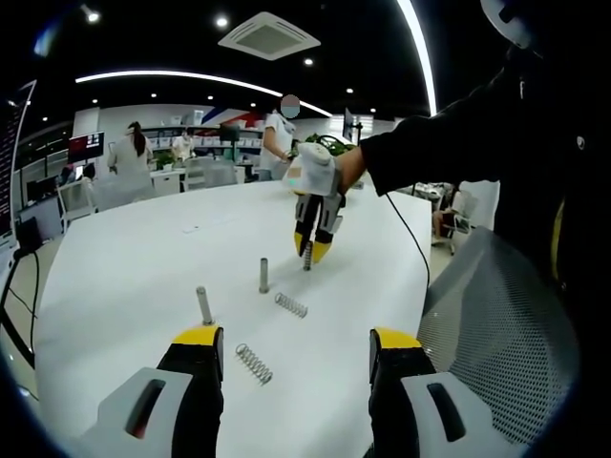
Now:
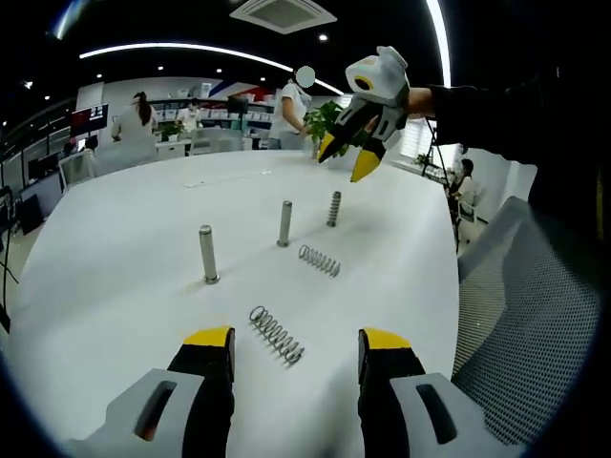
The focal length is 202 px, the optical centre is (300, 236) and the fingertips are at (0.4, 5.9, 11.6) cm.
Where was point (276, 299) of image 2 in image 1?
[256, 337]
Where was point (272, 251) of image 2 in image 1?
[255, 296]
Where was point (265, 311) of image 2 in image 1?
[247, 347]
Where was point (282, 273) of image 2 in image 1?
[262, 316]
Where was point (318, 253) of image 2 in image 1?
[290, 299]
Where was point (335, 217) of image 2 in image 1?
[310, 262]
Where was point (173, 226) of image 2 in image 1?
[170, 271]
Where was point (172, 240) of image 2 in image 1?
[170, 286]
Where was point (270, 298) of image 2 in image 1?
[252, 336]
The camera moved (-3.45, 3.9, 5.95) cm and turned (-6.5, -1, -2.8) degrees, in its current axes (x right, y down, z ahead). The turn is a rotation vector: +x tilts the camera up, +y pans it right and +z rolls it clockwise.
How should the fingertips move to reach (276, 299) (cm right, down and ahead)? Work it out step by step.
In image 1: (256, 337)
Lens distortion: too large to triangulate
Estimated depth ~ 18.1 cm
Right of the camera ~ -2.2 cm
Down from the camera ~ 5.8 cm
From the fingertips = (right, down, depth) - fingertips = (-2.2, 5.8, 18.1) - (0.4, 5.9, 11.6) = (-2.6, -0.1, 6.5) cm
Between the fingers? no
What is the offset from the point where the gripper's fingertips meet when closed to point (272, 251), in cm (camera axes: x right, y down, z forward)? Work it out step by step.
In image 1: (255, 296)
Lens distortion: too large to triangulate
Estimated depth ~ 25.0 cm
Right of the camera = (x - centre x) * depth / focal length = (272 - 300) * 25.0 / 202 = -3.5 cm
Down from the camera = (y - centre y) * depth / focal length = (251 - 236) * 25.0 / 202 = 1.9 cm
From the fingertips = (right, down, depth) - fingertips = (-3.5, 1.9, 25.0) - (0.4, 5.9, 11.6) = (-3.9, -4.0, 13.4) cm
Between the fingers? no
